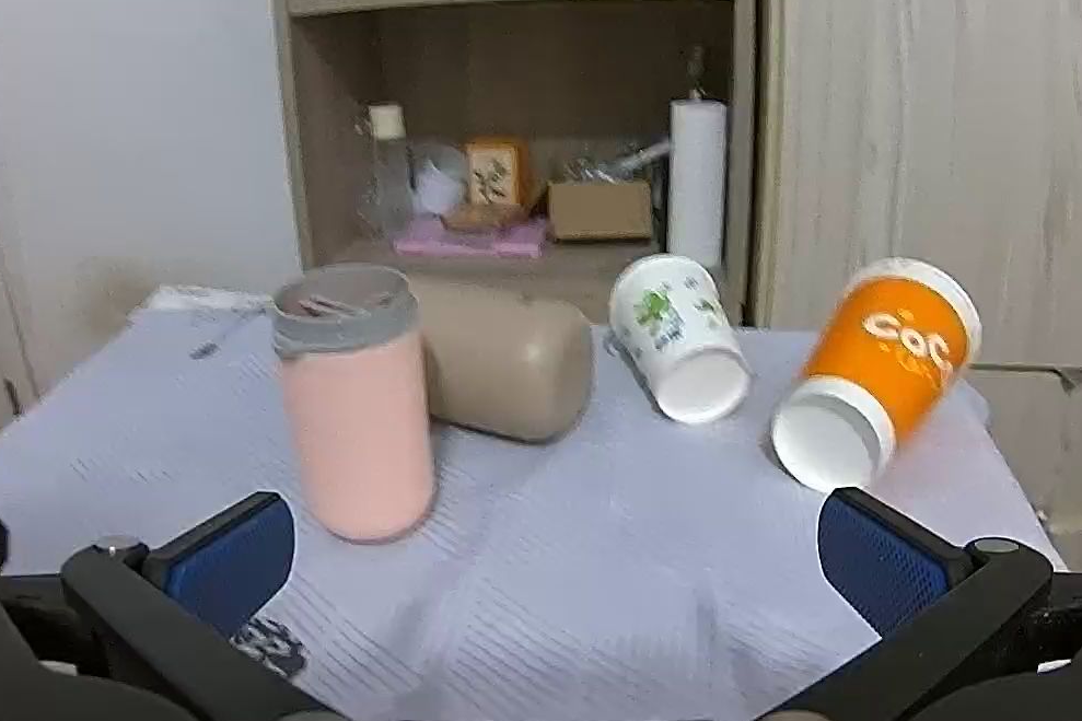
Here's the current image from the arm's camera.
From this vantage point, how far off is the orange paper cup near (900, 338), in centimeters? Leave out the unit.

39.5

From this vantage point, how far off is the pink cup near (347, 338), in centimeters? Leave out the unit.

30.8

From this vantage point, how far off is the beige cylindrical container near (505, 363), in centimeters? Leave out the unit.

41.1

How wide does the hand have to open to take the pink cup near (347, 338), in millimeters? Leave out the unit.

59

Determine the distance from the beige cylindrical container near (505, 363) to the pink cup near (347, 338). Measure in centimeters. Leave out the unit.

11.8

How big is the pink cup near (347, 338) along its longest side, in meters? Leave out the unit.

0.122

